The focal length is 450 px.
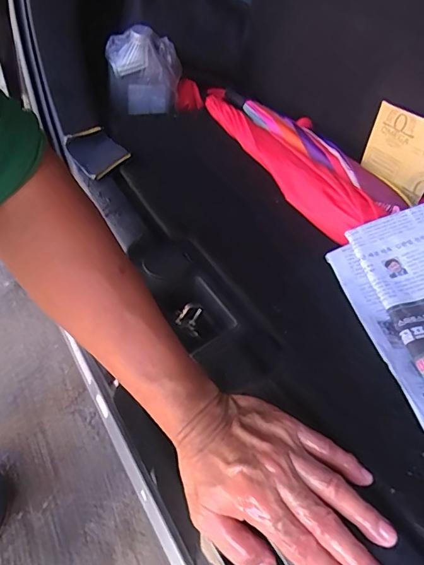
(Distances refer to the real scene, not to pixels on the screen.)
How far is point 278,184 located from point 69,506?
883 millimetres

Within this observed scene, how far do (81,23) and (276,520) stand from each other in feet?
2.646

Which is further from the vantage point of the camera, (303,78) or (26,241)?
(303,78)

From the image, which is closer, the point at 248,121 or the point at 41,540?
the point at 248,121

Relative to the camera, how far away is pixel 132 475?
534mm

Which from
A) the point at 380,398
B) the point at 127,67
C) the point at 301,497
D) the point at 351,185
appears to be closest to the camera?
the point at 301,497

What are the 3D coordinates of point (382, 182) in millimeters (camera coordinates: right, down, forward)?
(257, -150, 678)

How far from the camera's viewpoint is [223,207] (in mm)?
720

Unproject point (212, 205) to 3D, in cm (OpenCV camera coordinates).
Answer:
(0.1, -12.3, 71.5)

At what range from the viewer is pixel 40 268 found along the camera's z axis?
34.5 cm

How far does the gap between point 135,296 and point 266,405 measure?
0.474ft

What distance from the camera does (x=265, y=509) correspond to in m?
0.319

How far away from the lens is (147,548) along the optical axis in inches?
38.47

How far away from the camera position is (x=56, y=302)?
352mm

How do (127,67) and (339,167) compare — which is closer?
(339,167)

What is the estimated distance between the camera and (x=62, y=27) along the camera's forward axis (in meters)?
0.747

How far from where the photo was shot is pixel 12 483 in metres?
1.111

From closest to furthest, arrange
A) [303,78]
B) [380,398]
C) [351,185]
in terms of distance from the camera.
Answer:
[380,398] < [351,185] < [303,78]

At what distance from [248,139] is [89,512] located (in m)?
0.890

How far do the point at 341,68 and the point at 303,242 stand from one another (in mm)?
428

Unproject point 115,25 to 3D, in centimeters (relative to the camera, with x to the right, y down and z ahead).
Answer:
(-17.8, -47.4, 83.0)

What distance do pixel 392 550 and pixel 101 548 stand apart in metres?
0.854

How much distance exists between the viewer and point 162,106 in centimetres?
91.5
